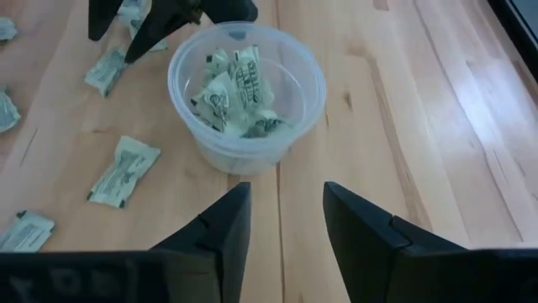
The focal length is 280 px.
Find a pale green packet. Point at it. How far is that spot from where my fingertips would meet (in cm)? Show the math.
Where the fingertips would meet: at (294, 197), depth ≈ 10.9 cm
Pale green packet: at (135, 155), depth ≈ 23.1 cm
Ahead = object depth − fingertip depth = 23.1 − 10.9 = 12.2 cm
Right of the fingertips ≈ -12.2 cm
Down from the fingertips ≈ -1.4 cm
Straight-line distance = √(ahead² + right² + down²) = √(12.2² + (-12.2)² + (-1.4)²) = 17.3 cm
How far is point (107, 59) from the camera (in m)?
0.27
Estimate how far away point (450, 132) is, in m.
0.30
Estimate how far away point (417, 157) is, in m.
0.28
